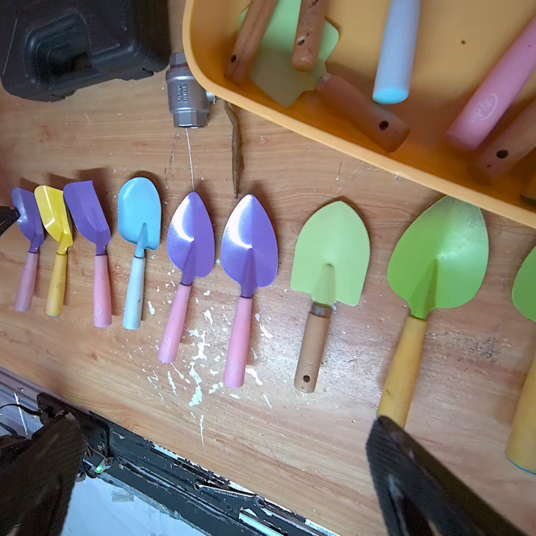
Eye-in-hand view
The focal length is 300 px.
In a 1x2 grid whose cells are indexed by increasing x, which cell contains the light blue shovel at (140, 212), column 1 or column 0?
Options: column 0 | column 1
column 0
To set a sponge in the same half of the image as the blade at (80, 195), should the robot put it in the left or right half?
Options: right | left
left
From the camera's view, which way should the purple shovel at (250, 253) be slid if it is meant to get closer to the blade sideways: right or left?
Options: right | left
left
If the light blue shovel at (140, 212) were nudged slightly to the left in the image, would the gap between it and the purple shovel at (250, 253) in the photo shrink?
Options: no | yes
no
